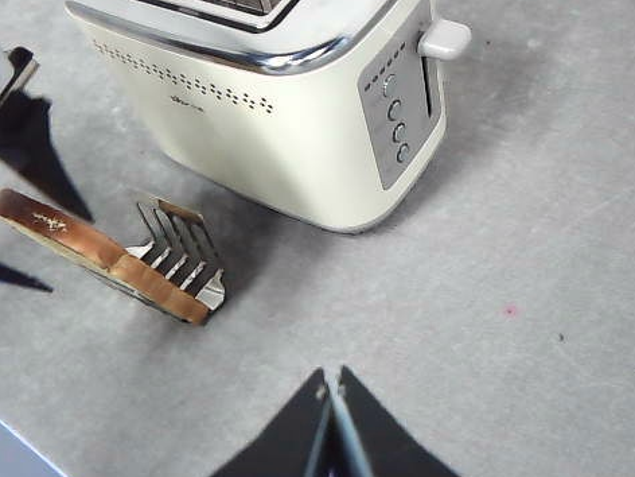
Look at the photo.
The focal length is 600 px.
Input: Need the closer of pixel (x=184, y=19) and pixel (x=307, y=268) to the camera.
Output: I'd say pixel (x=184, y=19).
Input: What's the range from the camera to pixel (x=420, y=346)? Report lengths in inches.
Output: I'd estimate 16.2 inches.
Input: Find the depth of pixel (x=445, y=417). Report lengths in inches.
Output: It's about 15.0 inches away.
